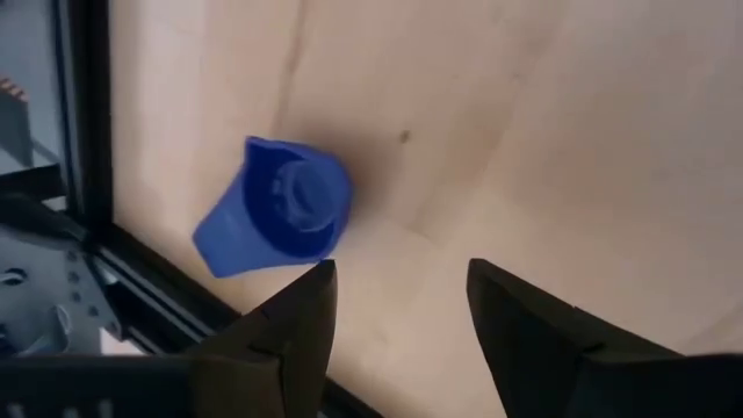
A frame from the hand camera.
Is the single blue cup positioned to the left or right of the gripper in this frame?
Left
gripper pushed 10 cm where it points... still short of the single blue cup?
No
